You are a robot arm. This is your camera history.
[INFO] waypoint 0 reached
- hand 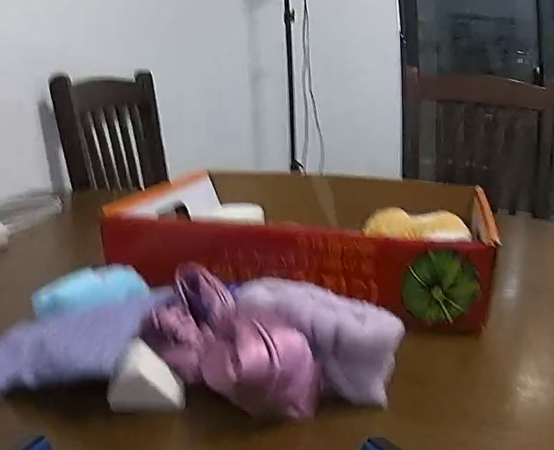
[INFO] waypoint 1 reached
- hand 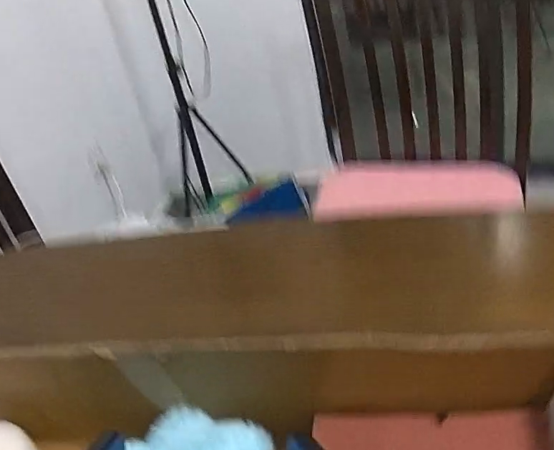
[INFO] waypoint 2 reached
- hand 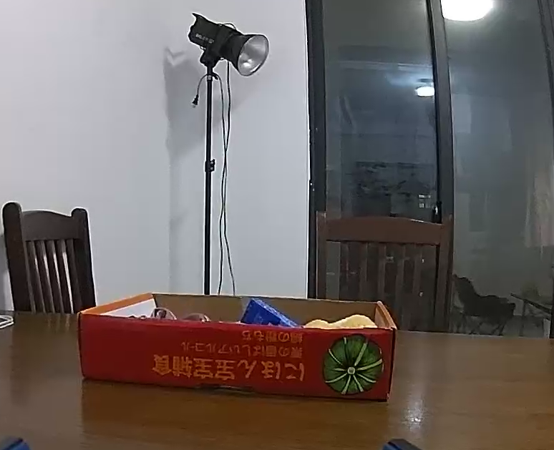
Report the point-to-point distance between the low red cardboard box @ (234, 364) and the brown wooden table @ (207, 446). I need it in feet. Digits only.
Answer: 0.5
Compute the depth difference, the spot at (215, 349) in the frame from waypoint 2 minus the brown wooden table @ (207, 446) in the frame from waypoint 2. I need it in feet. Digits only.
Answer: 0.5
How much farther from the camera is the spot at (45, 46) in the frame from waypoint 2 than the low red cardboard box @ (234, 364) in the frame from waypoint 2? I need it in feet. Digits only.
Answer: 2.6
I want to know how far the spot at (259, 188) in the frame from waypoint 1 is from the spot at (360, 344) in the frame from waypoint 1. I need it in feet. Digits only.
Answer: 4.3
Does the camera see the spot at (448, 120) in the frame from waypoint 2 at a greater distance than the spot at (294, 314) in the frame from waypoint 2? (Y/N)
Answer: Y
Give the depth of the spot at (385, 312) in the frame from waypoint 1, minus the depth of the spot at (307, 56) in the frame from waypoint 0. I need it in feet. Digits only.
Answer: -5.7
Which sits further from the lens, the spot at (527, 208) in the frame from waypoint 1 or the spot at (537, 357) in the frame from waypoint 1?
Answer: spot at (527, 208) in the frame from waypoint 1
